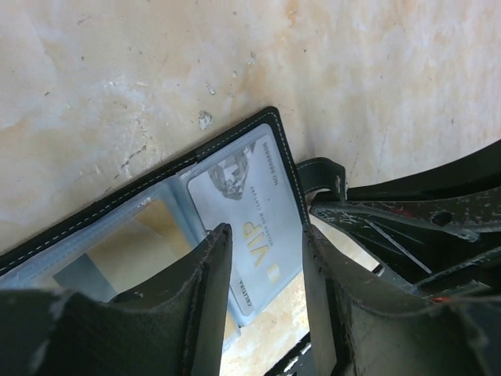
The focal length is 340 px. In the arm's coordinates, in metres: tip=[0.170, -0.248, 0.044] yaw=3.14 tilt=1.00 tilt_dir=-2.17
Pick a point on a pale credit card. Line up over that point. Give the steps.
Pale credit card: at (240, 192)
Spot straight below the gripper: (233, 223)
Error right in the image ≈ 0.005 m
Error up in the image ≈ 0.015 m
Image right, in the arm's axes = (cos(yaw), sin(yaw)) = (cos(3.14), sin(3.14)) = (-1.000, 0.002)
Image up, in the arm's axes = (-sin(yaw), cos(yaw)) = (-0.002, -1.000)
Move = error right × image right + error up × image up = 0.005 × (-1.000, 0.002) + 0.015 × (-0.002, -1.000) = (-0.005, -0.015) m
Goal = tip + move = (0.170, -0.248) + (-0.005, -0.015) = (0.165, -0.263) m
Distance to move = √((-0.005)² + (-0.015)²) = 0.016 m
Lined up already (within 0.02 m)? 0.016 < 0.02, so yes
